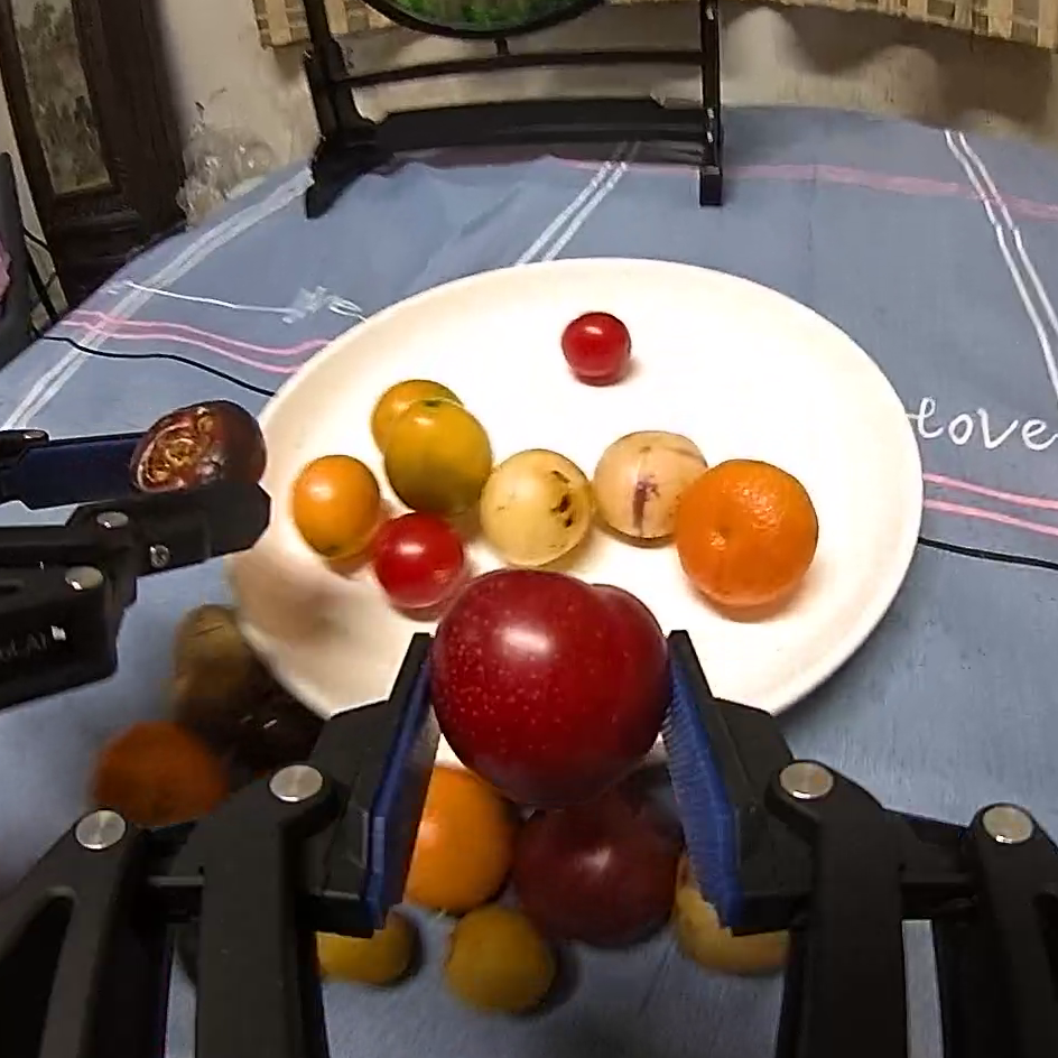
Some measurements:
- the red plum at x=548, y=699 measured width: 36 millimetres
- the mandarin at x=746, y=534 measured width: 43 millimetres
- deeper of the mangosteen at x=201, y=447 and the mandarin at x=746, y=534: the mandarin
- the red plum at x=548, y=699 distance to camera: 92 millimetres
